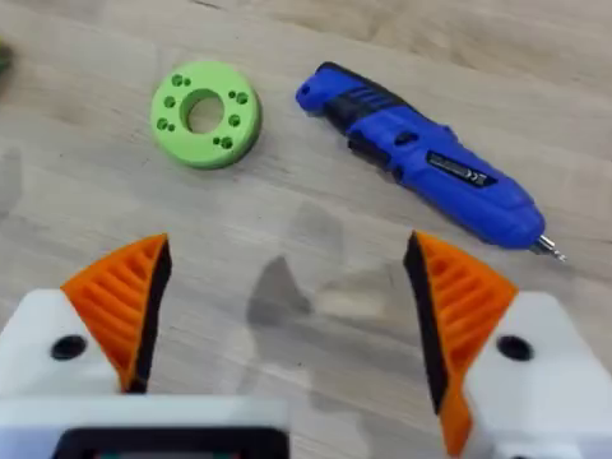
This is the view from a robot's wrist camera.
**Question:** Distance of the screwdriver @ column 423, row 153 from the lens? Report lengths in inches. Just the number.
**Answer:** 13

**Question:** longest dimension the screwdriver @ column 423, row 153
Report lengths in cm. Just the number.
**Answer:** 23

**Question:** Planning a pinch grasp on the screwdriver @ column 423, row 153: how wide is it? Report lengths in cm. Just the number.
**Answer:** 5

